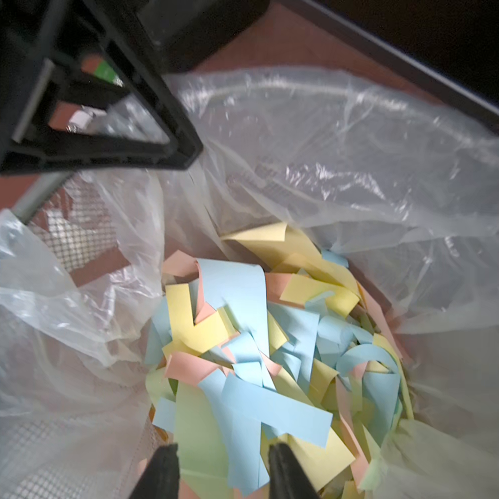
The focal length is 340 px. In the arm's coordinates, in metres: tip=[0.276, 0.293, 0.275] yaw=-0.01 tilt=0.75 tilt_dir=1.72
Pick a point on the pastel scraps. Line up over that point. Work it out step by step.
Pastel scraps: at (255, 396)
Where the gripper would land: (256, 417)
Offset right in the picture ≈ 0.000 m
Offset up in the picture ≈ 0.012 m
Picture right, in the arm's axes = (cos(yaw), sin(yaw)) = (cos(-0.01), sin(-0.01)) = (1.000, -0.010)
Picture up, in the arm's axes = (-sin(yaw), cos(yaw)) = (0.010, 1.000)
Move = offset right × picture right + offset up × picture up = 0.000 × (1.000, -0.010) + 0.012 × (0.010, 1.000) = (0.000, 0.012) m
New position = tip + move = (0.276, 0.293) + (0.000, 0.012) = (0.276, 0.305) m
Length of the move = √(0.000² + 0.012²) = 0.012 m
Lined up to begin with (within 0.02 m)? 0.012 < 0.02, so yes
